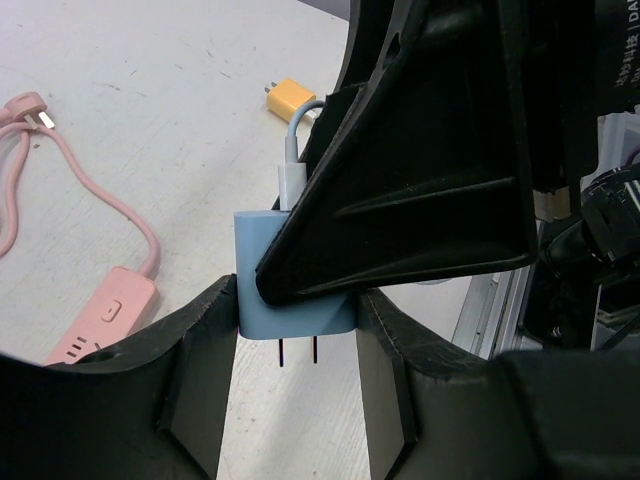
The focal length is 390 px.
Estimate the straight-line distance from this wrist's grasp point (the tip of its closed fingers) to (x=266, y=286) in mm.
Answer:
29

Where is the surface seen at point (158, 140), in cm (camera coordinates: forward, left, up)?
(44.0, 17.4, 11.6)

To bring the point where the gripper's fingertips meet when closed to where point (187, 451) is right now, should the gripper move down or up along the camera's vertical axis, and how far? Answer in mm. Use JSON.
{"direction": "down", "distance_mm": 29}

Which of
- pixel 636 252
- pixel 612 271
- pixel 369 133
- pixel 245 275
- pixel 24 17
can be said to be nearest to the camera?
pixel 369 133

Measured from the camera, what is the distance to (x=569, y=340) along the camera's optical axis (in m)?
0.39

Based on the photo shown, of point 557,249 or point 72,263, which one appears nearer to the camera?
point 72,263

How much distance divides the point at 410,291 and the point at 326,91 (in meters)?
0.28

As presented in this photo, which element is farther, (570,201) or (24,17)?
(24,17)

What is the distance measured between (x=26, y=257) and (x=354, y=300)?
0.37 metres

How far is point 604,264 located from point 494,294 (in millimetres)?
100

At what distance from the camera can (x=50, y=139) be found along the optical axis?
0.43m

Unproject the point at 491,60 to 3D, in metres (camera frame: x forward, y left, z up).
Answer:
(0.090, -0.042, 0.043)

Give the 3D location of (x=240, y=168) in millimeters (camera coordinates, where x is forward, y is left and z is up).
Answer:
(436, 80, 84)

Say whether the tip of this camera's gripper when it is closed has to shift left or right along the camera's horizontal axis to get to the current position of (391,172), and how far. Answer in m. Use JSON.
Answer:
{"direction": "right", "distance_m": 0.027}

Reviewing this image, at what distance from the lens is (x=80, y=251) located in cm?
37.6

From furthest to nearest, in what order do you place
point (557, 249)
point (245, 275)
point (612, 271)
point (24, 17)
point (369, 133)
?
point (24, 17) > point (557, 249) > point (612, 271) > point (245, 275) > point (369, 133)

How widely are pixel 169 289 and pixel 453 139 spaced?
325mm

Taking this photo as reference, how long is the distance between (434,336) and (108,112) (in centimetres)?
47.8

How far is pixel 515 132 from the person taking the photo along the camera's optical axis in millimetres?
94

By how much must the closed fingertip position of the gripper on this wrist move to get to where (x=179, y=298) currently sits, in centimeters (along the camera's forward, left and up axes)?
(21.8, 11.9, -3.4)

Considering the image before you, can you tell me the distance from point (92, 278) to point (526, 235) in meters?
0.37

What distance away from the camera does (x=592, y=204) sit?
33.2 centimetres

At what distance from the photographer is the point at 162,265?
1.244ft

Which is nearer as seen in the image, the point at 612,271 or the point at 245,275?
the point at 245,275

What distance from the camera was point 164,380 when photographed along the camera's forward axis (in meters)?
0.07

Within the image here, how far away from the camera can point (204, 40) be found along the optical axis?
516mm

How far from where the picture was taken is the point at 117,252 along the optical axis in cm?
37.9
